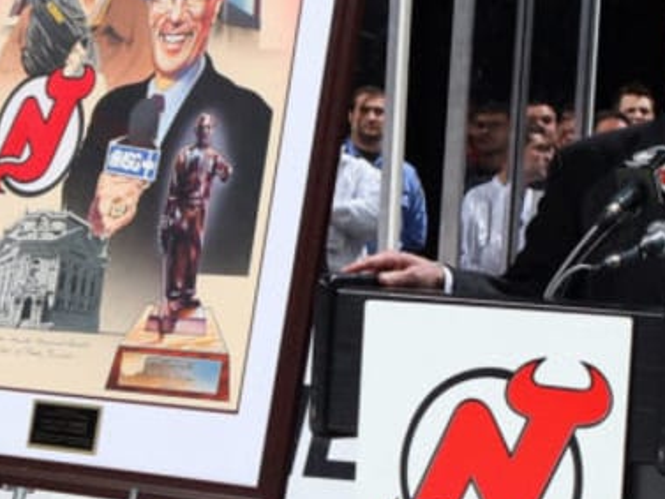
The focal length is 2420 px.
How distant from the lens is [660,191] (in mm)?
2694

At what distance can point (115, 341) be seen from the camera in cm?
336

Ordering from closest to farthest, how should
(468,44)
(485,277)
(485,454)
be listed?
(485,454) < (485,277) < (468,44)

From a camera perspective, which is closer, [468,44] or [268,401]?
[268,401]

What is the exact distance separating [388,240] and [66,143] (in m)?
2.30

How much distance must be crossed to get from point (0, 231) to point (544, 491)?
1314mm

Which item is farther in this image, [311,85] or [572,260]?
[311,85]

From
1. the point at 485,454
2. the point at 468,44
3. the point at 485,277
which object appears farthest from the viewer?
the point at 468,44

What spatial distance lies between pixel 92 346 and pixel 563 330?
1.12 m

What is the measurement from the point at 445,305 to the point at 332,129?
0.79 metres

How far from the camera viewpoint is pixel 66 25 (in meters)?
3.48

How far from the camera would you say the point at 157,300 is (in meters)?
3.35

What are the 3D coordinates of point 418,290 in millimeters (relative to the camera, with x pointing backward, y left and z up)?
(-2667, -95, -45)

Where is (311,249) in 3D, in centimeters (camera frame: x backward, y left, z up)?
(-324, 3, 0)

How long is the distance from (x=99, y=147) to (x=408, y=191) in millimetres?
2546

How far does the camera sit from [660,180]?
2777mm

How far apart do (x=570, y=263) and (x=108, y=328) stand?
3.39ft

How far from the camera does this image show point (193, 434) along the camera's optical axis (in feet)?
10.8

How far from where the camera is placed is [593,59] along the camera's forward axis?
248 inches

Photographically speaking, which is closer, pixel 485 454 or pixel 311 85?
pixel 485 454

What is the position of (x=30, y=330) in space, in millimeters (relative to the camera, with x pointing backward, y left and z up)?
(-3454, 433, -117)

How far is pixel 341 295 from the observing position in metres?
2.62

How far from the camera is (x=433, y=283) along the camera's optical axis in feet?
8.95
